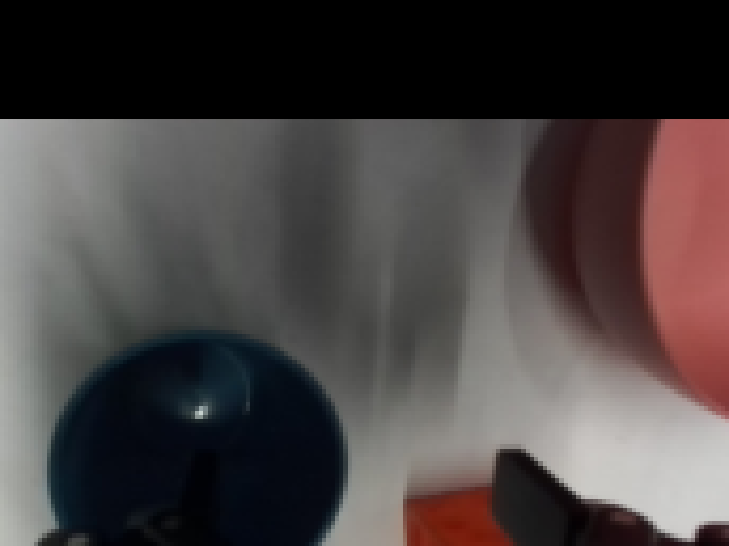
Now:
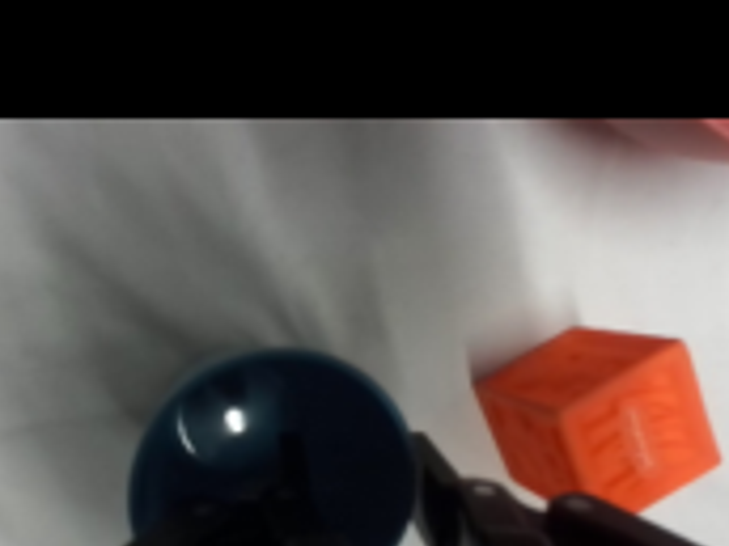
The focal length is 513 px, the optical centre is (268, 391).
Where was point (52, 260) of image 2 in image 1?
[57, 258]
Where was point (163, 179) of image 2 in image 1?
[188, 223]
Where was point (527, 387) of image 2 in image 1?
[450, 526]
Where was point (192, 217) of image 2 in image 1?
[203, 266]
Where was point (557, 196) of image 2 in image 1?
[535, 363]
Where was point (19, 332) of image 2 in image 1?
[0, 312]
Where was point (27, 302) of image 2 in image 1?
[18, 288]
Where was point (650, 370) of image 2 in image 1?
out of view
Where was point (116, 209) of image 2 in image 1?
[135, 234]
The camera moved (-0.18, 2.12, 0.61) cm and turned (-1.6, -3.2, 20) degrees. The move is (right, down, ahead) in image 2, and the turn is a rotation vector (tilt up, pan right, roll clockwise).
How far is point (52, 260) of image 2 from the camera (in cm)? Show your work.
Same point in image 1: (57, 258)
Lens distortion: small
With the camera's turn undone = (57, 258) rotated by (1.6, 3.2, -20) degrees = (54, 320)
Shift in y = 320 - 260 = 60 px
Pixels from centre = 320 - 391 = -71 px
Depth = (focal length * move down - pixels from centre * move ahead) / shift = (513 * 2.12 - (-71) * 0.61) / 60 = (1087.56 - (-43.31)) / 60 = 1130.87 / 60 = 18.8 cm
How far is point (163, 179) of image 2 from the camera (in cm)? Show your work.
Same point in image 1: (188, 223)
Lens distortion: small
With the camera's turn undone = (188, 223) rotated by (1.6, 3.2, -20) degrees = (161, 242)
Shift in y = 242 - 179 = 63 px
Pixels from centre = 242 - 391 = -149 px
Depth = (focal length * move down - pixels from centre * move ahead) / shift = (513 * 2.12 - (-149) * 0.61) / 63 = (1087.56 - (-90.89)) / 63 = 1178.45 / 63 = 18.7 cm
